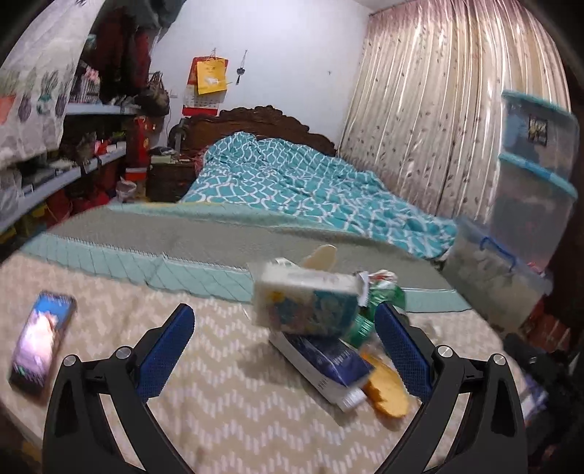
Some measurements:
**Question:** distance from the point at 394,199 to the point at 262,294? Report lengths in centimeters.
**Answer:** ~134.5 cm

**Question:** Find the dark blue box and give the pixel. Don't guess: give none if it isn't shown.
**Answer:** 328,368

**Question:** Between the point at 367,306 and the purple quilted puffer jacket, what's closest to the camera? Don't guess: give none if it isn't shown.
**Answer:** none

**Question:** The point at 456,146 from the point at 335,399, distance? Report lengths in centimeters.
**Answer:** ~166.2 cm

